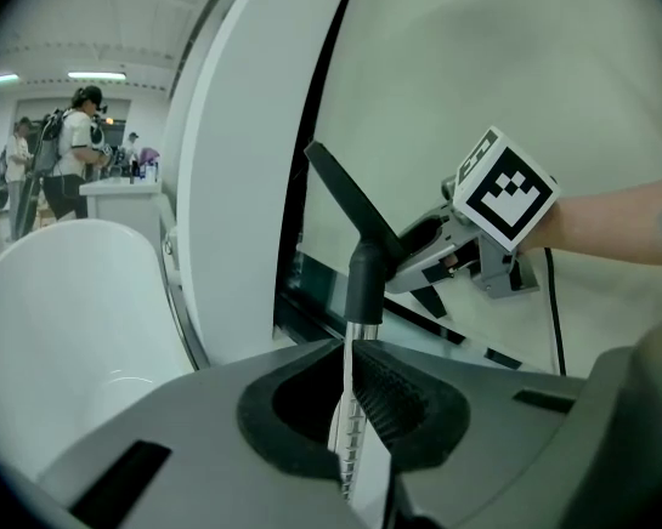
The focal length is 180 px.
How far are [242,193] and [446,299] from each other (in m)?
0.40

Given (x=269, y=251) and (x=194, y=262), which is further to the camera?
(x=269, y=251)

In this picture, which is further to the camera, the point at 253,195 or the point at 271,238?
the point at 271,238

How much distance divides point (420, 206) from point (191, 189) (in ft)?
1.21

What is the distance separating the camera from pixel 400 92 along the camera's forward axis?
8.25 inches

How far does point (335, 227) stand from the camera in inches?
14.56

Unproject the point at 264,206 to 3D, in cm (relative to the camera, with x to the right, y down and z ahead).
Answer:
(-14.4, -12.1, 37.1)

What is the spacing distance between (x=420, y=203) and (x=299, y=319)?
52.7 centimetres

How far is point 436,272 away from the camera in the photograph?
16.2cm

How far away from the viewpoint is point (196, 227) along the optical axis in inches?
11.37

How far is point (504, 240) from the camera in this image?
0.10 meters

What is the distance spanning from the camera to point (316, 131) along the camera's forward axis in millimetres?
343

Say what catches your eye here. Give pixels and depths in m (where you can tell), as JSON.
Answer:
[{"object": "wand", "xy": [349, 409]}, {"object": "collar", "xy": [363, 283], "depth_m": 0.169}, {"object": "nozzle", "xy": [349, 198], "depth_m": 0.178}]

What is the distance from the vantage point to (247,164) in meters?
0.31

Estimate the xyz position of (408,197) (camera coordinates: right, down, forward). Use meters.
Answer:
(0.115, -0.100, 0.247)

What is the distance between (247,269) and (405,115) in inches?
16.85

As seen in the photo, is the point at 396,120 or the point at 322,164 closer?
the point at 322,164

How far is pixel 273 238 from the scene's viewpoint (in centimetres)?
42.2
